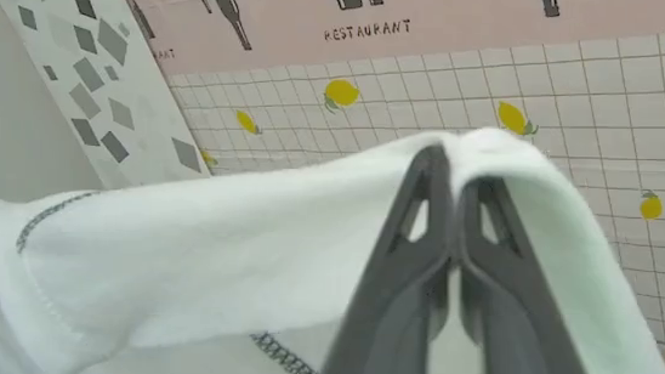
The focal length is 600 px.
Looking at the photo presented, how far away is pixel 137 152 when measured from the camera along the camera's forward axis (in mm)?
1610

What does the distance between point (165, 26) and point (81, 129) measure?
0.606 meters

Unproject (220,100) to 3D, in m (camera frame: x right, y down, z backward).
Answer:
(-0.227, -0.181, -1.276)

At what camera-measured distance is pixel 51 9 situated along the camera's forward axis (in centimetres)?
146.6

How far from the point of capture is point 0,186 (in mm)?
1726

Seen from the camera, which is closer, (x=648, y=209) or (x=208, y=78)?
(x=648, y=209)

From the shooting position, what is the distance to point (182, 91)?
133.8 centimetres

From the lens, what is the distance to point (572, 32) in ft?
2.386

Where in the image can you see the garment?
(166, 282)

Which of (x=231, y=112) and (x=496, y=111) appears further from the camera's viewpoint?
(x=231, y=112)

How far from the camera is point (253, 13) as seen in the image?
1.069 m

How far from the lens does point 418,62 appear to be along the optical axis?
912mm

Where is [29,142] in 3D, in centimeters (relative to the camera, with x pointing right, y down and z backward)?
(-79.8, -12.5, -173.4)

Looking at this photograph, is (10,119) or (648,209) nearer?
(648,209)

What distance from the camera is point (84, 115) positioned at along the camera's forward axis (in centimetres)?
167.1

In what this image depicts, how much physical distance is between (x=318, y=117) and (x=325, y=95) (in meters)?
0.058

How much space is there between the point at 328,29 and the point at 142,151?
2.566 feet

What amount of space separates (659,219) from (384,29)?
496 mm
